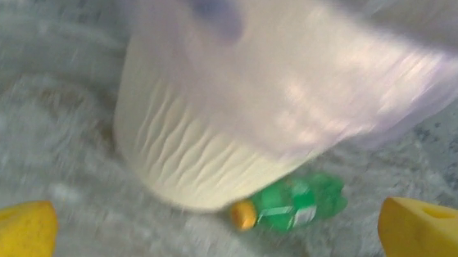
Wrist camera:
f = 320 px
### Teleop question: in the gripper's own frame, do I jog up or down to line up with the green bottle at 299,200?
It's down in the gripper's frame.

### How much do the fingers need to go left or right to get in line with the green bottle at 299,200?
Something like 9.9cm to the right.

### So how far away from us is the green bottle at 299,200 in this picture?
The green bottle at 299,200 sits about 37.4cm away.

